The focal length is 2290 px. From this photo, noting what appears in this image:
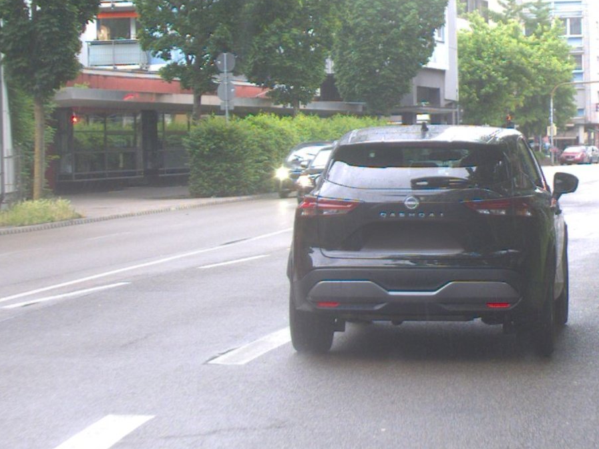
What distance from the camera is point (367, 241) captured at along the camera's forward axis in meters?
14.8

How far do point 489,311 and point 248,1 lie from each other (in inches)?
2057

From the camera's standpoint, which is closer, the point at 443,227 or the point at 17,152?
the point at 443,227

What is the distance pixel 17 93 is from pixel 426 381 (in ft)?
129

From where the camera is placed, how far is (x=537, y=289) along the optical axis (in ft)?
48.3

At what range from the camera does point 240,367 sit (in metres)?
14.8

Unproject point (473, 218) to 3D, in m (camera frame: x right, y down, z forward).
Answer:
(1.12, -0.04, 14.74)

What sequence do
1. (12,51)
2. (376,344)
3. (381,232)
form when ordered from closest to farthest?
1. (381,232)
2. (376,344)
3. (12,51)

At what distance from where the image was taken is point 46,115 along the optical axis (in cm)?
5753

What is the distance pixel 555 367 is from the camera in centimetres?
1479

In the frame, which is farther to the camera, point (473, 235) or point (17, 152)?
point (17, 152)

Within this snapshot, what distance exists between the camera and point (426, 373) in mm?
14792

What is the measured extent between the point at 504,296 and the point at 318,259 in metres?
1.23

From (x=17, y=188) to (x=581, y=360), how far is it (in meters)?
38.7

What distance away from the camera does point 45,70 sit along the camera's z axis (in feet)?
161

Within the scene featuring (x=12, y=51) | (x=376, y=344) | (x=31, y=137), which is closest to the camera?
(x=376, y=344)

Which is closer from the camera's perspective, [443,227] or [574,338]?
[443,227]

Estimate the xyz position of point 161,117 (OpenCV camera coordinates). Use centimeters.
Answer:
(-440, -341, 7328)

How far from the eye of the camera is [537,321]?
14710 mm

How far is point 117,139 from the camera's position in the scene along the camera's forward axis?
258ft

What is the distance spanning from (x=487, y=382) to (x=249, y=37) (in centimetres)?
5282

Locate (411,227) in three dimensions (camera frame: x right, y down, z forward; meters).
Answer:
(0.72, 0.02, 14.76)

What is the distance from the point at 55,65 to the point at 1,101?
135 inches
